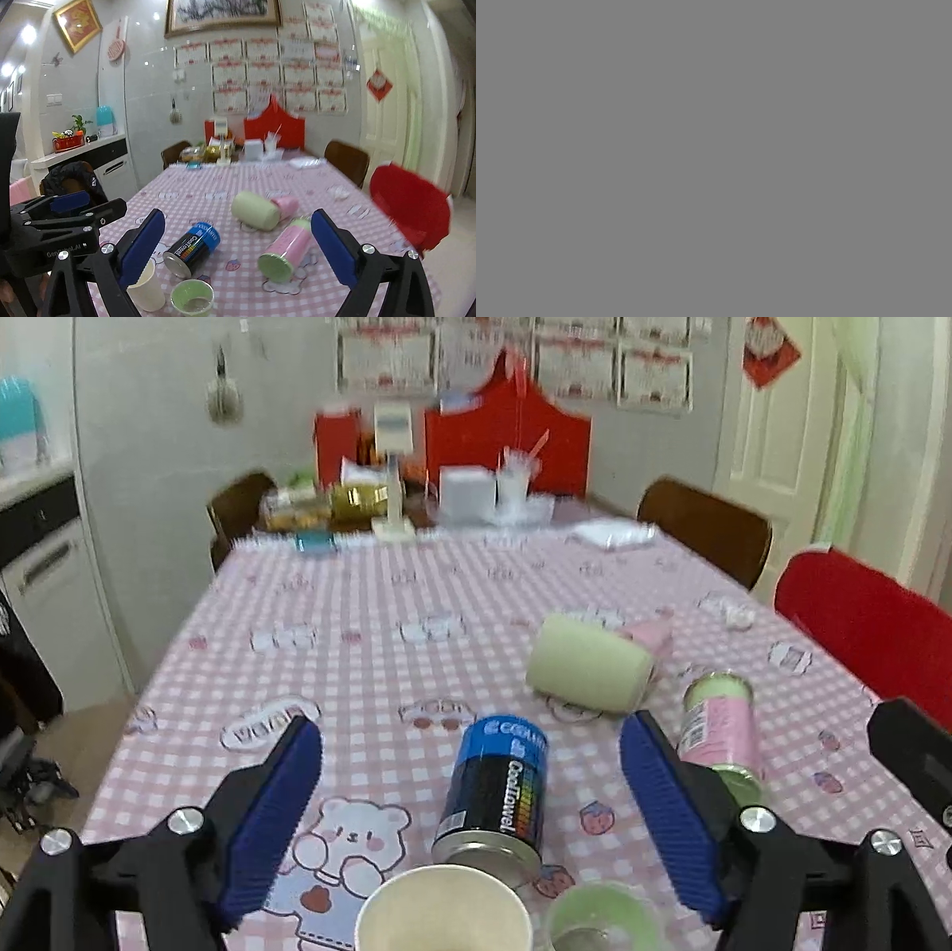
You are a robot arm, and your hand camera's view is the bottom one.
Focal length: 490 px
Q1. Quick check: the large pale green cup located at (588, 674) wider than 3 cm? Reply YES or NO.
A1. YES

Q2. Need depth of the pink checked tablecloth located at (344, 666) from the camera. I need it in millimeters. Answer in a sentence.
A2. From the viewpoint of this photo, the pink checked tablecloth located at (344, 666) is 496 mm away.

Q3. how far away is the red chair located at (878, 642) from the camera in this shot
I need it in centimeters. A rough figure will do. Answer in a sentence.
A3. Along the camera's viewing axis, the red chair located at (878, 642) is 59 cm out.

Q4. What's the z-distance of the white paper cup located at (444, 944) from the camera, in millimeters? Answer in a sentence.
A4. The camera is separated from the white paper cup located at (444, 944) by 231 mm.

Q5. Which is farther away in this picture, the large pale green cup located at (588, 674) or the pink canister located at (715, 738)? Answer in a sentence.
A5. Measured from the camera, the farther of the large pale green cup located at (588, 674) and the pink canister located at (715, 738) is the large pale green cup.

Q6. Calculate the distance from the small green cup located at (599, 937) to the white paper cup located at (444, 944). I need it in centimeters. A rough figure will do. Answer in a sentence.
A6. The straight-line distance between the small green cup located at (599, 937) and the white paper cup located at (444, 944) is 9 cm.

